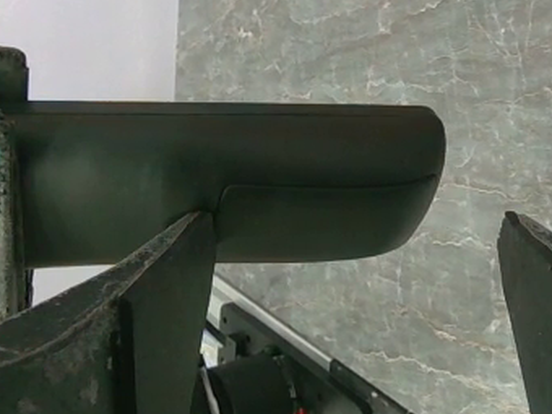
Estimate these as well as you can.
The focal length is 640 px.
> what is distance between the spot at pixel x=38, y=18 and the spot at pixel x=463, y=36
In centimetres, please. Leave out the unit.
44.8
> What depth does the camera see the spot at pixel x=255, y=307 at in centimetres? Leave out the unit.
56.8
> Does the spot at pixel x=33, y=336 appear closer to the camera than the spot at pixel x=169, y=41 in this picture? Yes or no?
Yes.
